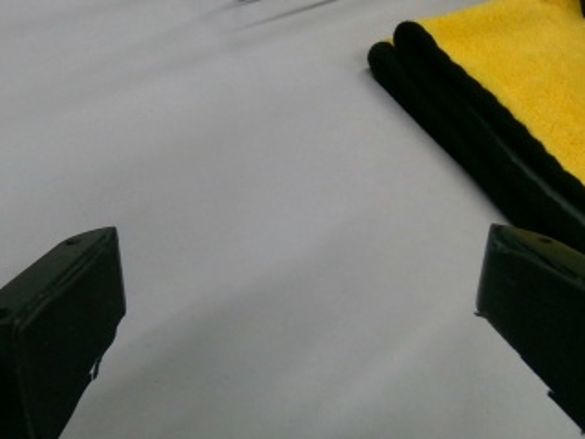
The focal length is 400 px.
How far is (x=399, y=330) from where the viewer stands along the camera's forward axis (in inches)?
5.53

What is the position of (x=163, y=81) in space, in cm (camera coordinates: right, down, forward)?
(-6.3, -6.7, 18.8)

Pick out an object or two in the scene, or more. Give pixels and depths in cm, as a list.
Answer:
- cloth (549, 83): 21.1 cm

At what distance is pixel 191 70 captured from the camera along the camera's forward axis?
0.641 ft

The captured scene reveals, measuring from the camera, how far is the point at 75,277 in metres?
0.071

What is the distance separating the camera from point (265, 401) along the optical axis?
0.396ft

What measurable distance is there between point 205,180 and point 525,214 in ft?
0.437

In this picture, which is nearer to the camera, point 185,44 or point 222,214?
point 222,214

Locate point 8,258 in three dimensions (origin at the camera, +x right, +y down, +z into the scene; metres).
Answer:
(-0.099, 0.014, 0.130)

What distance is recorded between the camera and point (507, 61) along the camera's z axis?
0.216 metres

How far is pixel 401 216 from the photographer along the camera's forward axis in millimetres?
167

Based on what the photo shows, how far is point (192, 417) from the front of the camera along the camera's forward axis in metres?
0.115

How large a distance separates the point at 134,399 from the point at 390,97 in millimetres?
177

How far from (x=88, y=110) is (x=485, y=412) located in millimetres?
193

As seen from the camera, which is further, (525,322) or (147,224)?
(147,224)

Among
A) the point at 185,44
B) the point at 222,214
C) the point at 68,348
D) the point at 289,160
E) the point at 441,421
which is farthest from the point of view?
the point at 185,44

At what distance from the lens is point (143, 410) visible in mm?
113

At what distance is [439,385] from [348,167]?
9.2cm
